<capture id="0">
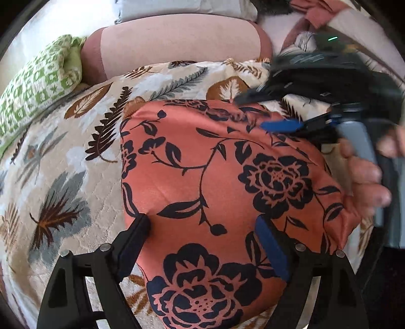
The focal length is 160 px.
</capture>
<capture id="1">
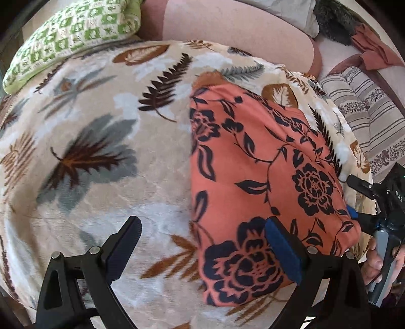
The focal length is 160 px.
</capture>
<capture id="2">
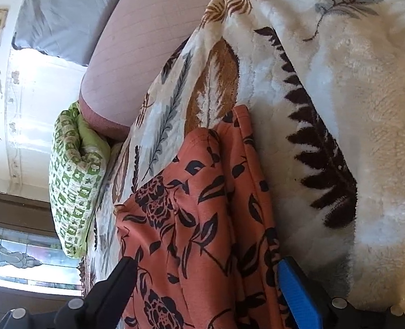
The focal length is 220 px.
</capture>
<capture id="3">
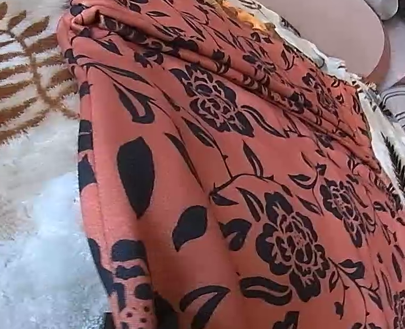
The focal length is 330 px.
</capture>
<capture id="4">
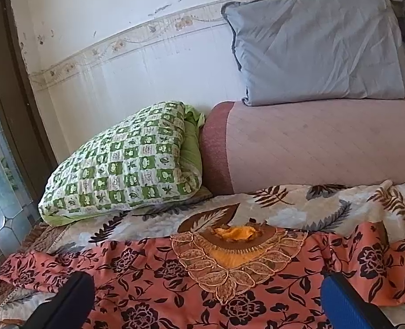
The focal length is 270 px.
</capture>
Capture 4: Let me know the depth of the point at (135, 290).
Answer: Maybe 47.6 cm.
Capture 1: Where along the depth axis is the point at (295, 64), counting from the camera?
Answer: 44.8 cm from the camera.
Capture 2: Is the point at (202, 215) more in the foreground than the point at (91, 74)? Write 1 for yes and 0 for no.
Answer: 1
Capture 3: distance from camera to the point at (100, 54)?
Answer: Its depth is about 18.0 cm.
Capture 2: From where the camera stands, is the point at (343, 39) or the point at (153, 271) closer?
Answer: The point at (343, 39) is closer to the camera.
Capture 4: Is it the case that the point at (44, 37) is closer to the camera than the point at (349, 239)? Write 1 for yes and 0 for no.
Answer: 0
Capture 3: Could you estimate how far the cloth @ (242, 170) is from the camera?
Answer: The cloth @ (242, 170) sits about 20.6 cm away.
